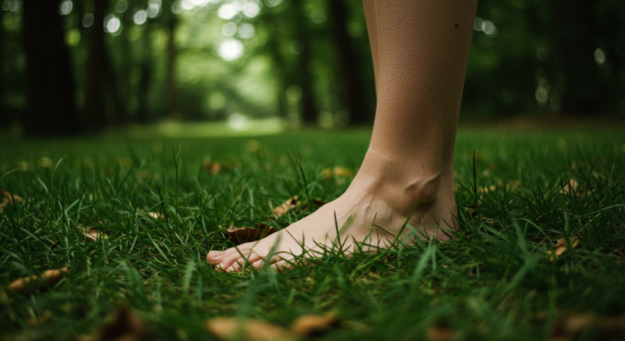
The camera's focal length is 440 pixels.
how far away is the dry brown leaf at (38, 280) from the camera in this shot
approx. 38.5 cm
